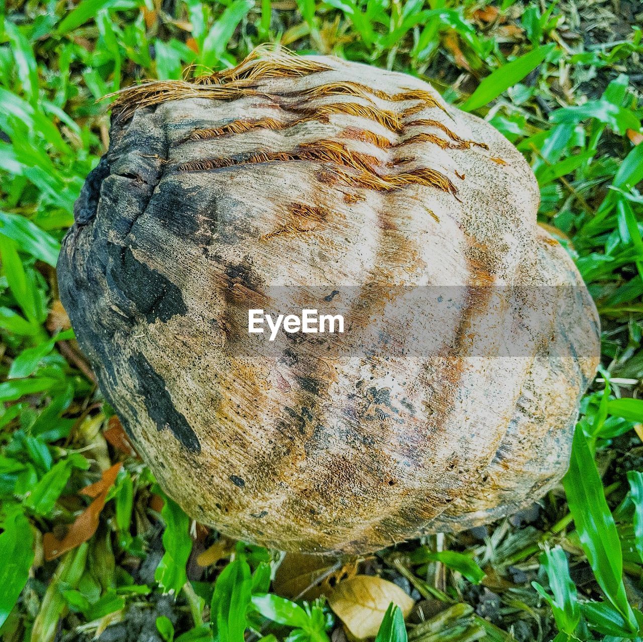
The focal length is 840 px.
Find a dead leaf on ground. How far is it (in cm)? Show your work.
Position in the image: (84, 518)
Endpoints: (48, 561), (121, 464)
Span in pixels = √((121 − 48)² + (561 − 464)²) = 121 px
Real span ≈ 5.2 cm
Distance from the camera = focal length × real span / span in pixels = 840 × 5.2 / 121 = 36.1 cm
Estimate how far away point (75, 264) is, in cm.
28.8
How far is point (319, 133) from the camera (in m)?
0.271
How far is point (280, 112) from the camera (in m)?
0.284
